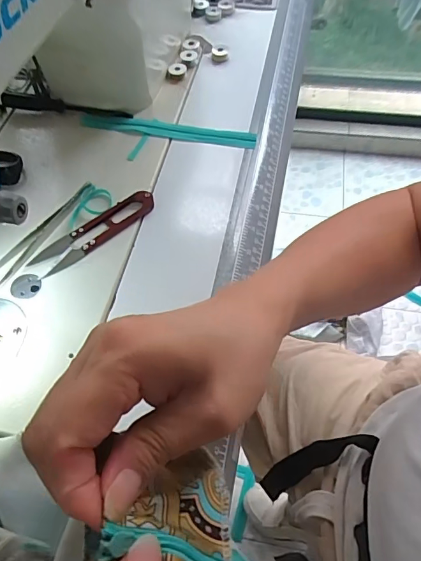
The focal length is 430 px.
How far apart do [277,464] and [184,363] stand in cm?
41.9

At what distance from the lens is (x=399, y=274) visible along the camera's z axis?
333 millimetres

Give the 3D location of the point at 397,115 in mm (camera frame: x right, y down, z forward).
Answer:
(640, -562, 1503)

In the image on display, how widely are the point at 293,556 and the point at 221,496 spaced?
0.410 m

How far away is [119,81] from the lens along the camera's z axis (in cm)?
42.4

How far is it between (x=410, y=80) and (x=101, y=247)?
144.0 cm

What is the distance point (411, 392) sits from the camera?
47.0 cm

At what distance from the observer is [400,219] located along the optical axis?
32.8cm

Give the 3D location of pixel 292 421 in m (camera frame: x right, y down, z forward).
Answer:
(0.103, 0.178, 0.539)

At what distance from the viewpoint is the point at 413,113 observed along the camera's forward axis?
1.490m

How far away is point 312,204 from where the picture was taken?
1.434 m

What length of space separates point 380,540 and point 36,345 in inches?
11.51

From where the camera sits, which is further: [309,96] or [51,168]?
[309,96]

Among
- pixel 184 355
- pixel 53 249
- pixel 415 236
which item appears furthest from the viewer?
pixel 53 249

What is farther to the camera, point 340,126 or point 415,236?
point 340,126

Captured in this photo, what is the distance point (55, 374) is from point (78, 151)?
23.5 cm

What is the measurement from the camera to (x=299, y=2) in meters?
0.575

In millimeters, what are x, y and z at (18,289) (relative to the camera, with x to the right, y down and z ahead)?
(-157, 7, 346)

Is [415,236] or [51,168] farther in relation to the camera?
[51,168]

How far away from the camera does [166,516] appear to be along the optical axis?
0.590ft

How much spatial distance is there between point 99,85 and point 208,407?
0.362 metres

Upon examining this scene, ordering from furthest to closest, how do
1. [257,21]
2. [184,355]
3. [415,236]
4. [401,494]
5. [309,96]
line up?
[309,96] → [257,21] → [415,236] → [401,494] → [184,355]

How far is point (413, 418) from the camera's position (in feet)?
1.171
